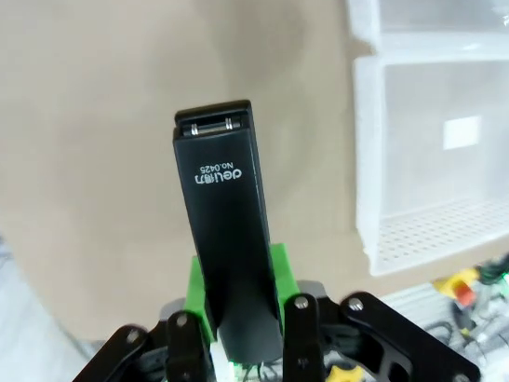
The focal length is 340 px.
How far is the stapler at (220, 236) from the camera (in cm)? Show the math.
Actual size ≈ 2.7 cm
Edge pixels: (195, 241), (268, 229)
Size in pixels = √((268 − 195)² + (241 − 229)²) = 74 px
Depth = focal length × actual size ÷ size in pixels = 340 × 2.7 ÷ 74 = 12.4 cm
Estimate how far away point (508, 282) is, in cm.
57.5
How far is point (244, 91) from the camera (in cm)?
30.1
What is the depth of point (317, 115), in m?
0.314
